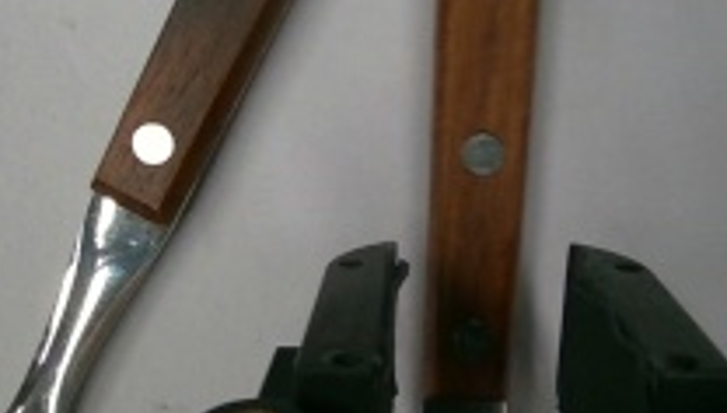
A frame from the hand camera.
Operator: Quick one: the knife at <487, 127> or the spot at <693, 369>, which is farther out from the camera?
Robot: The knife at <487, 127> lies farther out.
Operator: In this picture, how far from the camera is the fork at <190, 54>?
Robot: Depth: 10.9 cm.
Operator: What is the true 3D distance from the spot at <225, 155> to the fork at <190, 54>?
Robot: Close to 1.7 cm.
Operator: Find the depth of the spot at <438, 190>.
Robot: 11.7 cm.
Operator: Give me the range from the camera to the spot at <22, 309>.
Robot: About 12.2 cm from the camera.
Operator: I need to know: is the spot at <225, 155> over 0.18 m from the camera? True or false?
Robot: false
